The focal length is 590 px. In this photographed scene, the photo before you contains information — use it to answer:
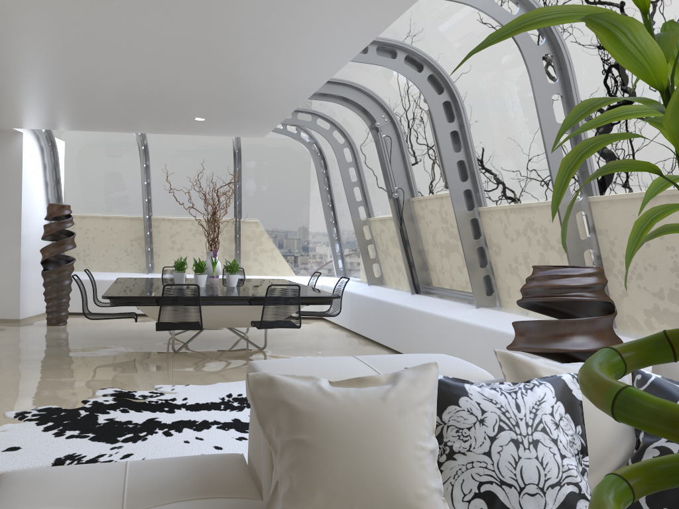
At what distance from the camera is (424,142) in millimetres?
6667

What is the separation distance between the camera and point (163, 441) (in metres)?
3.84

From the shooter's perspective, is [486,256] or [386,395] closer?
[386,395]

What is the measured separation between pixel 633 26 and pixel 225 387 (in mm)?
5286

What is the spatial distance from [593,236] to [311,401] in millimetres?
3449

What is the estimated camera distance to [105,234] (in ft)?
33.7

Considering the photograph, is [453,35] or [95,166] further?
[95,166]

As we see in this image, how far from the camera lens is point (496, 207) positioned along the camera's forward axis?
5528 millimetres

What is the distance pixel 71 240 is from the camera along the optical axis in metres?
8.82

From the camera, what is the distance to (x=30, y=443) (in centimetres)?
373

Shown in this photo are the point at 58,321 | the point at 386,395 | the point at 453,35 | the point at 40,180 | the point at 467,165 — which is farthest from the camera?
the point at 40,180

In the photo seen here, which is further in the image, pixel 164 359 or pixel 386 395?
pixel 164 359

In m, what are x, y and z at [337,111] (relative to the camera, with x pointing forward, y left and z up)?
(8.12, 0.03, 1.98)

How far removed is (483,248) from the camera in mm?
5941

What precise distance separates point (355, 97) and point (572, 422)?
5.69 metres

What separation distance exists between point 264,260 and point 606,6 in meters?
7.66

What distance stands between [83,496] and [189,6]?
3.20 meters

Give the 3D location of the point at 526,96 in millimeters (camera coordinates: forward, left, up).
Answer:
(4827, -1538, 1298)

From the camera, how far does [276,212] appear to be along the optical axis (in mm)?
10413

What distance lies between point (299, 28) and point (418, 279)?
3.81m

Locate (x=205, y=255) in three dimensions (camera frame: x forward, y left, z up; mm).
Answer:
(10503, 2398, -18)

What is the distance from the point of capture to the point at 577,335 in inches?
133

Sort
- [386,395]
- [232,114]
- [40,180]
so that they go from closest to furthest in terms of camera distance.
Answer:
1. [386,395]
2. [232,114]
3. [40,180]
